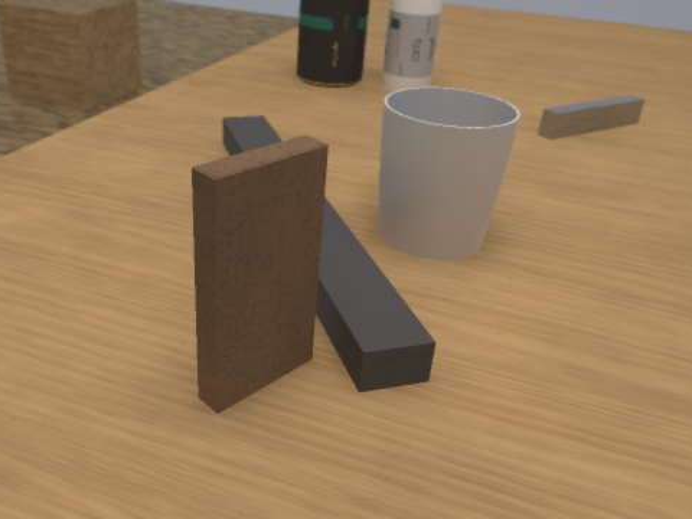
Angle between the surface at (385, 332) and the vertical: 90 degrees
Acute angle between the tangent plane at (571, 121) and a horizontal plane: 90 degrees
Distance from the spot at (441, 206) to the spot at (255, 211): 0.15 meters
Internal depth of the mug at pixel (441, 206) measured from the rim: 0.07 meters
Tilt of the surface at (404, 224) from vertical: 6 degrees
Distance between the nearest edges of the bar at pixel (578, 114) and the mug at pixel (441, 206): 0.18 meters
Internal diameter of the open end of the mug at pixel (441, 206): 0.07 meters
